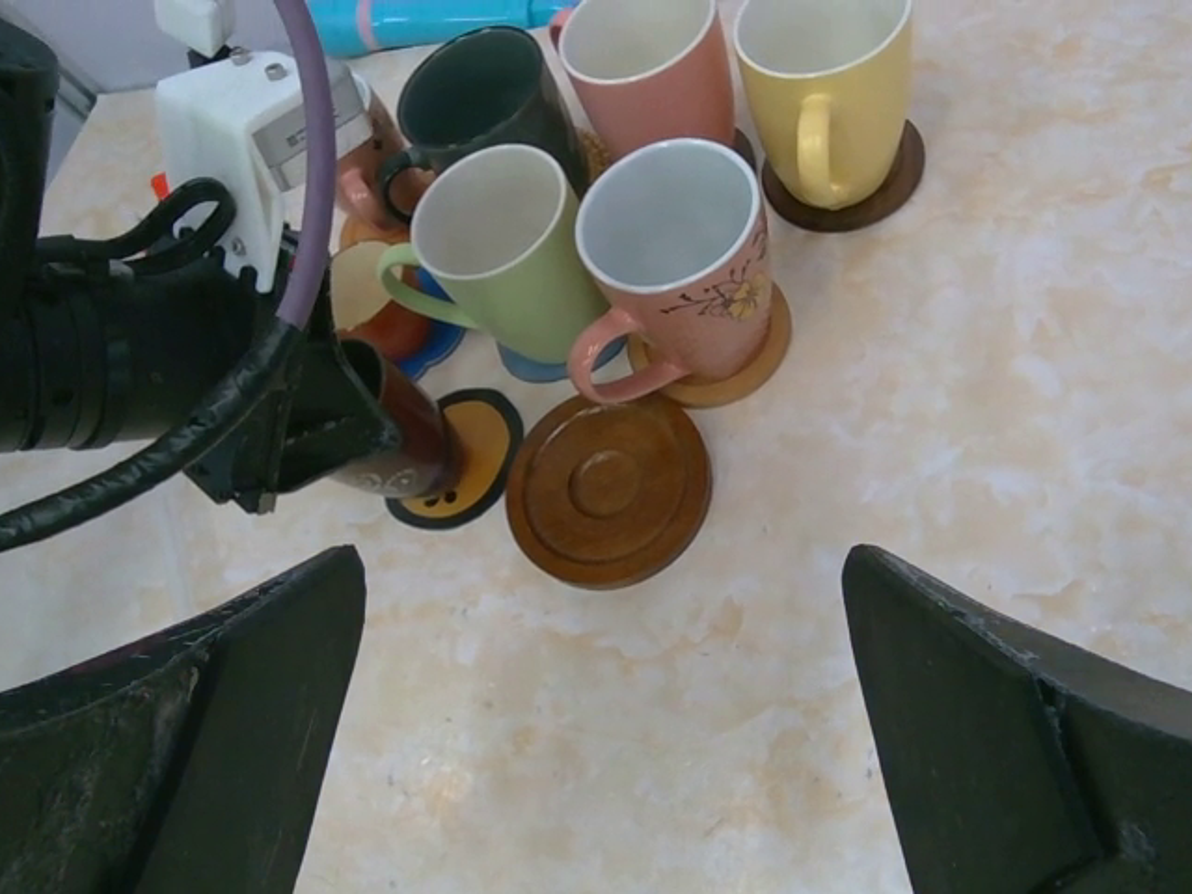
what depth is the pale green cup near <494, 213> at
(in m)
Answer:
0.418 m
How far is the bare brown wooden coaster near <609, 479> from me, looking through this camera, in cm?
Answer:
42.0 cm
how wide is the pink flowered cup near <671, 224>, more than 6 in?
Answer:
Nope
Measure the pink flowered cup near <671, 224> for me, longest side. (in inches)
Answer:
4.5 in
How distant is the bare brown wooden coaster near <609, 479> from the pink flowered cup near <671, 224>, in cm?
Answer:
13.2 cm
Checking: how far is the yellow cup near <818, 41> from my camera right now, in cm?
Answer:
40.6 cm
